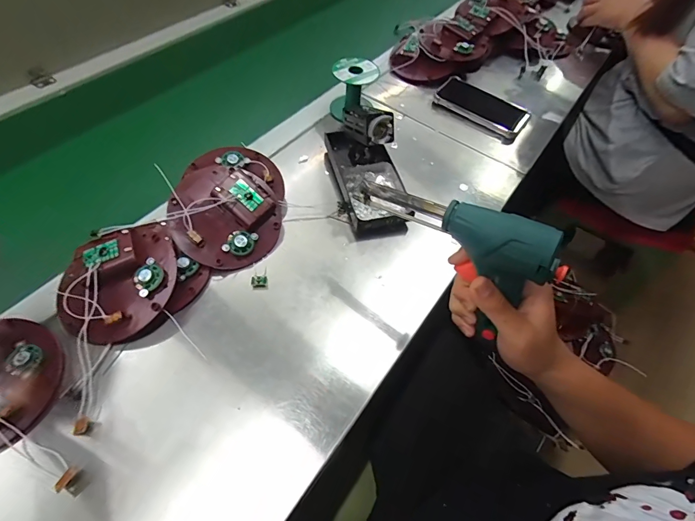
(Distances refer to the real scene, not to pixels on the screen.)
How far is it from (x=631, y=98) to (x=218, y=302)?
894mm

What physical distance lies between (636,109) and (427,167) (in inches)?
20.69

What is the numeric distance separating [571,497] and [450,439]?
0.534ft

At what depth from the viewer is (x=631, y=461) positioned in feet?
1.20

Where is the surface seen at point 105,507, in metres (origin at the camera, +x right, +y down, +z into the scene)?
(-0.295, 0.302, 0.456)

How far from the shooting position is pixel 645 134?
74.0cm

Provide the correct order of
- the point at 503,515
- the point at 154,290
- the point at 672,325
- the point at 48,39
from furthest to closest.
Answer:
the point at 672,325
the point at 48,39
the point at 503,515
the point at 154,290

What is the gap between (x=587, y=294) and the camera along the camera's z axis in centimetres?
73.7

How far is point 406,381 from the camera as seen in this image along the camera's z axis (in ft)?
1.84

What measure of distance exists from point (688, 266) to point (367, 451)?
62.25 inches

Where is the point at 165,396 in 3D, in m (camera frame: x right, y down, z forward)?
(-0.261, 0.195, 0.535)

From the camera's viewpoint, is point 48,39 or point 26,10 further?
point 48,39

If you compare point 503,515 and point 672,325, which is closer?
point 503,515

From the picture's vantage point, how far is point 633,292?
1512mm

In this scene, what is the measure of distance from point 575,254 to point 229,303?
140.2cm

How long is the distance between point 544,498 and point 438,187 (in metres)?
0.45

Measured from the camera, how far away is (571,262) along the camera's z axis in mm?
1482

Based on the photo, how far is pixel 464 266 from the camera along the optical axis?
33.3 cm

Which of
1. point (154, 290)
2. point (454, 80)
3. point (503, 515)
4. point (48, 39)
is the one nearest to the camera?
point (154, 290)

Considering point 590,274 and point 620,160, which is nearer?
point 620,160

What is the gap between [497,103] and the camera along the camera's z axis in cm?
62.7

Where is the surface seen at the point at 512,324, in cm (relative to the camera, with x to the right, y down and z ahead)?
(13.5, 5.2, 30.6)

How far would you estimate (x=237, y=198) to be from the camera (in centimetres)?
41.9
